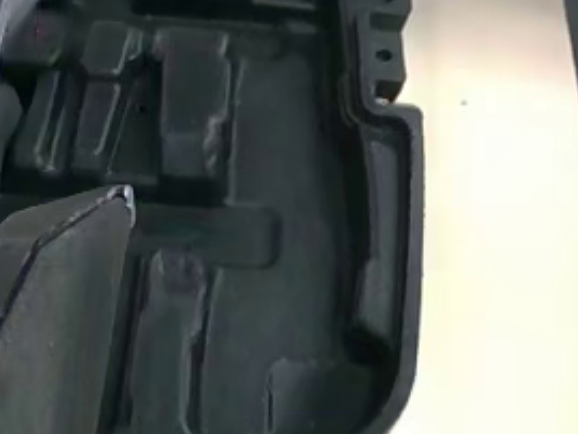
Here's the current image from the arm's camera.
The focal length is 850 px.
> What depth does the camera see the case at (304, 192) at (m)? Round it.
0.24m
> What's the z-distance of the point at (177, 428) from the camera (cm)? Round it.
18cm
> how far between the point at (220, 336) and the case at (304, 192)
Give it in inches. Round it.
2in
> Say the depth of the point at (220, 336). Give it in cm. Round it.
21cm
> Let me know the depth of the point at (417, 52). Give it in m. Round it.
0.28m
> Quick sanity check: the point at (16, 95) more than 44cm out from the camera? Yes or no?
no
